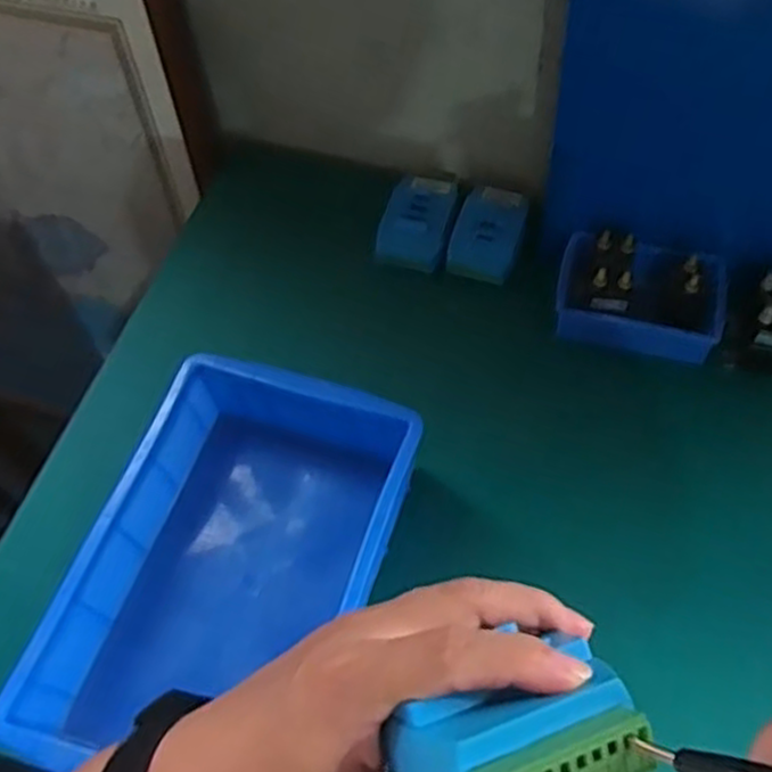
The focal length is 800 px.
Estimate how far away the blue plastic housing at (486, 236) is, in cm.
78.2
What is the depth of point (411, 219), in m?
0.77
